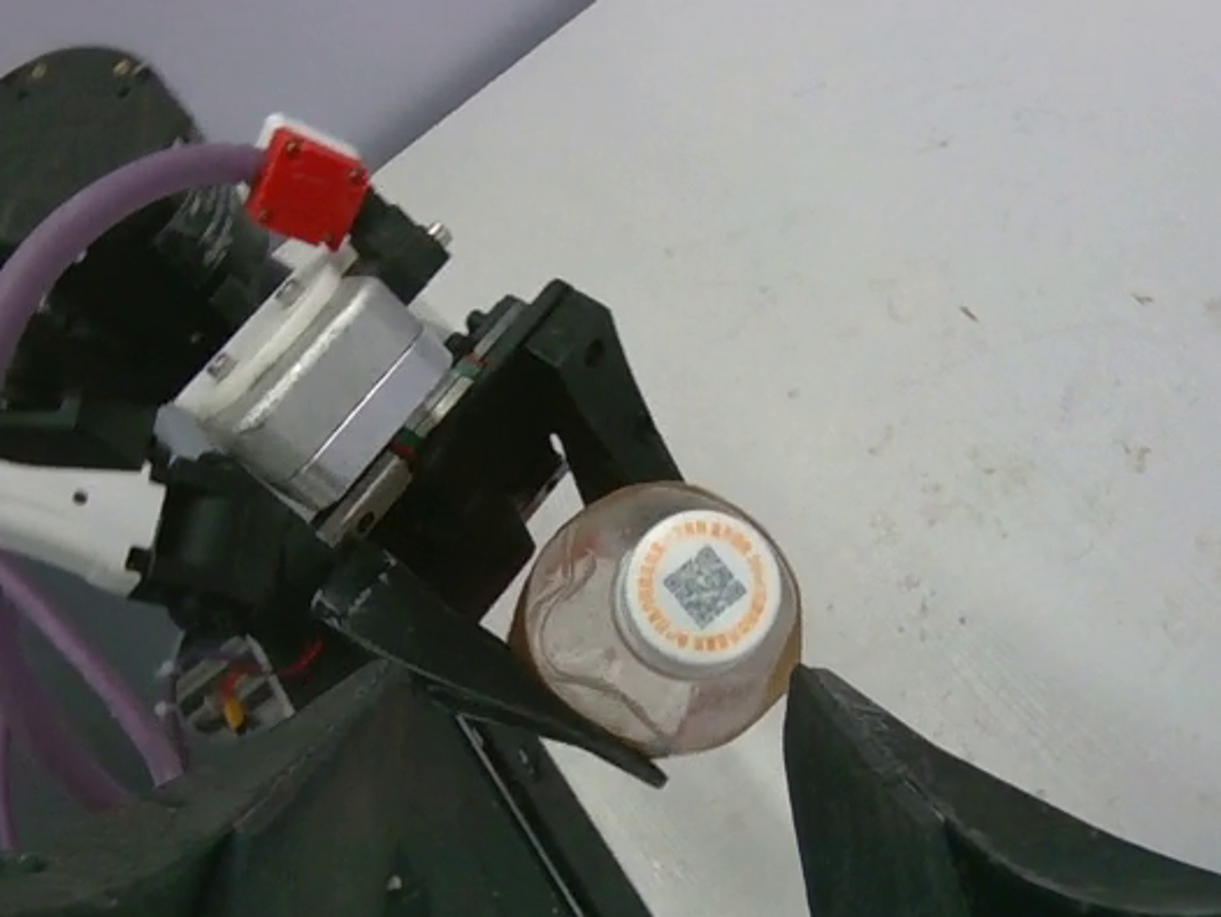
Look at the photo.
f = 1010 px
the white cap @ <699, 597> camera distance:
18 cm.
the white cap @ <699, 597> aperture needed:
3 cm.
